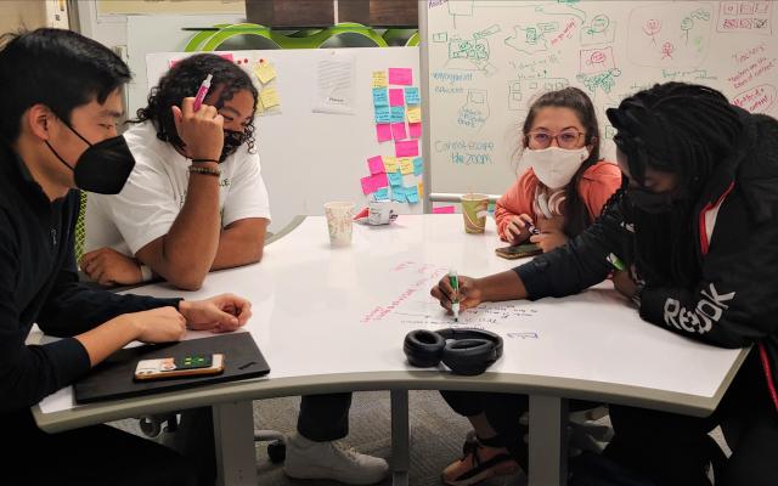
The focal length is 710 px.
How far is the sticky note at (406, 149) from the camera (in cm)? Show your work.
Edge pixels: (394, 148), (419, 148)
Real size parallel to the image plane: about 12.7 cm
Size in pixels = 419 - 394 = 25 px
Distance from the camera = focal length * real size / size in pixels = 710 * 12.7 / 25 = 360.7 cm
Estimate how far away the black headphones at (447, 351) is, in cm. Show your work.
Edge pixels: (403, 351), (503, 351)
Real size parallel to the image plane: about 17.6 cm
Size in pixels = 503 - 403 = 100 px
Distance from the camera = focal length * real size / size in pixels = 710 * 17.6 / 100 = 125.0 cm
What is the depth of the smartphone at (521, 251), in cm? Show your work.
Edge pixels: (496, 254), (540, 247)
Real size parallel to the image plane: about 11.9 cm
Size in pixels = sqrt((540 - 496)^2 + (254 - 247)^2) = 45 px
Distance from the camera = focal length * real size / size in pixels = 710 * 11.9 / 45 = 187.8 cm
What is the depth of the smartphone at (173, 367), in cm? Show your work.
Edge pixels: (134, 371), (224, 363)
Real size parallel to the image plane: about 15.3 cm
Size in pixels = sqrt((224 - 134)^2 + (371 - 363)^2) = 90 px
Distance from the camera = focal length * real size / size in pixels = 710 * 15.3 / 90 = 120.7 cm
